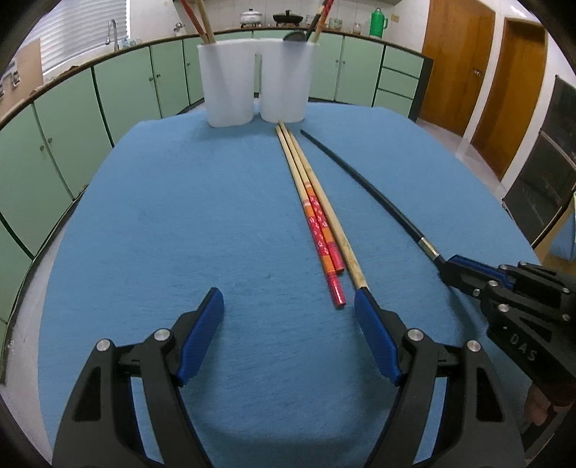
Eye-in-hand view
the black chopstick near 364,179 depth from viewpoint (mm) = 208
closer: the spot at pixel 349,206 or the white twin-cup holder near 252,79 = spot at pixel 349,206
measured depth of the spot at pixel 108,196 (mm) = 185
